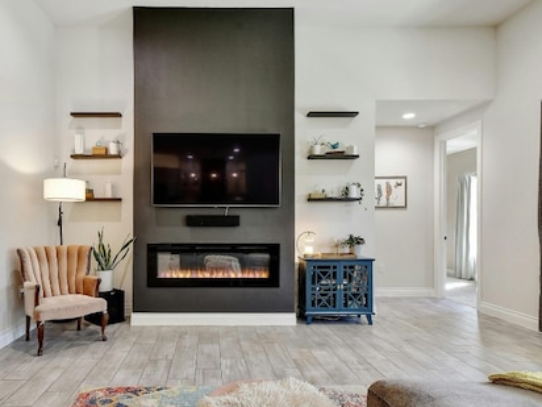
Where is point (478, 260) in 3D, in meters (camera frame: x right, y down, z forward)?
(2.58, 0.73, 5.17)

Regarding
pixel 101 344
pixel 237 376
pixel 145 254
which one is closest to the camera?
pixel 237 376

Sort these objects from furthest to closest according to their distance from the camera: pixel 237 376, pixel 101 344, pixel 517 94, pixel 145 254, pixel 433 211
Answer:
pixel 433 211 → pixel 517 94 → pixel 145 254 → pixel 101 344 → pixel 237 376

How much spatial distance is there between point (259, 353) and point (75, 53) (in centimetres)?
391

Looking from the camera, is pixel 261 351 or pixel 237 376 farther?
pixel 261 351

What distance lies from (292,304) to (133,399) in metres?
2.21

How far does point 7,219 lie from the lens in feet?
9.66

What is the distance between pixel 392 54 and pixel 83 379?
15.6 ft

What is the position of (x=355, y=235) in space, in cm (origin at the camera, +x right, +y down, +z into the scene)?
(98, 39, 463)

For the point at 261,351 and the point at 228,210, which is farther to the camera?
the point at 228,210

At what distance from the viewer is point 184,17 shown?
397 centimetres

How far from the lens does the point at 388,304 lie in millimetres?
5140

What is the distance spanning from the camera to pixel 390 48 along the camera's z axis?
4.78m

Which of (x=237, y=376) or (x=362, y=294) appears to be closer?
(x=237, y=376)

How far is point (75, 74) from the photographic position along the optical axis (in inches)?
159

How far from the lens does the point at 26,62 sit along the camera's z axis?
11.0 feet

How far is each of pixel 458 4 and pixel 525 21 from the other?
0.76m

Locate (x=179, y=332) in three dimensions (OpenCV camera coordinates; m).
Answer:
(-0.93, 1.29, 3.53)

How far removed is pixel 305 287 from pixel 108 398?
246 centimetres

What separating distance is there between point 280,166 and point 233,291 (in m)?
1.46

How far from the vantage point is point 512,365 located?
10.3 ft

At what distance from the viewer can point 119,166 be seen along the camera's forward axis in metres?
4.13

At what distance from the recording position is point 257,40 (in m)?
4.12
